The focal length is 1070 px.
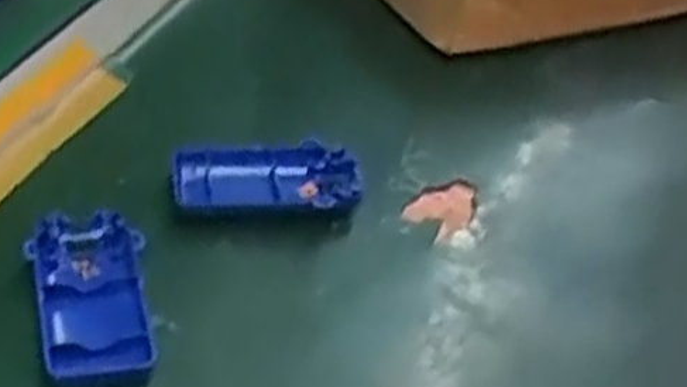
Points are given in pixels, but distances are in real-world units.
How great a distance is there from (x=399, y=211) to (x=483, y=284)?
0.228 feet

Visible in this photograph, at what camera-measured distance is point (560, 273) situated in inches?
21.11

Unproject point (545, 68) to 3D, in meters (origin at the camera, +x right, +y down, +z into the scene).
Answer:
(0.131, -0.081, 0.701)

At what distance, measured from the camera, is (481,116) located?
2.433 ft

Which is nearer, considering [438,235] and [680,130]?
[438,235]

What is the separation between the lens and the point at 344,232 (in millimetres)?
551

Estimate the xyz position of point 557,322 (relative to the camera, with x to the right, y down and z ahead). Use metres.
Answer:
(0.103, 0.062, 0.517)

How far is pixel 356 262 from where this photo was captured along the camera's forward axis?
0.535m

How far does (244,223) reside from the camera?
0.534m

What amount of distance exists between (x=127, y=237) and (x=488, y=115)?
322 millimetres

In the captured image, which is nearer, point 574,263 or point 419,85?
point 574,263

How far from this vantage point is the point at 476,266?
0.536m

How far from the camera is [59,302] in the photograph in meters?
0.471

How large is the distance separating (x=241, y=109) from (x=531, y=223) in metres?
0.185

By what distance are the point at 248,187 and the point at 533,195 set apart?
0.516ft

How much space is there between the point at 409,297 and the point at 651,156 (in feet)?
0.944

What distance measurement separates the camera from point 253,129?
2.124 ft

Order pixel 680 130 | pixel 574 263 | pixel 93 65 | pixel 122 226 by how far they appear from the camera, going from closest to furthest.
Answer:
pixel 122 226 < pixel 574 263 < pixel 93 65 < pixel 680 130

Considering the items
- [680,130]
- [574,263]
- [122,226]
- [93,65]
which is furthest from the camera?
[680,130]

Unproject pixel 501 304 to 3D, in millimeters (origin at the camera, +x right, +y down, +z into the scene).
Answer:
(75, 52, 509)

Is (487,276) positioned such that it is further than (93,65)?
No

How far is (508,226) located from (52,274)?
9.18 inches

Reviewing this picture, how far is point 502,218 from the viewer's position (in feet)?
1.882
